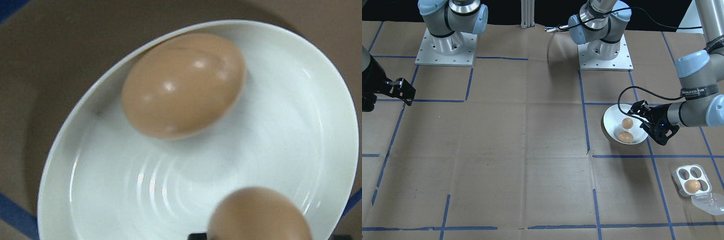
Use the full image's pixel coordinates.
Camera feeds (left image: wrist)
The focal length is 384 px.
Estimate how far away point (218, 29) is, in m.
0.183
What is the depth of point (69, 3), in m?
0.164
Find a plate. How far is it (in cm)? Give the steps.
Location: (114, 214)
Edges: (39, 194), (356, 114)
Apparent size = √((356 - 39)² + (194 - 114)²) = 327 px
True size ≈ 17.9 cm
Depth = focal length · true size / apparent size = 384 · 17.9 / 327 = 21.0 cm
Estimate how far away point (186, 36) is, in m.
0.170
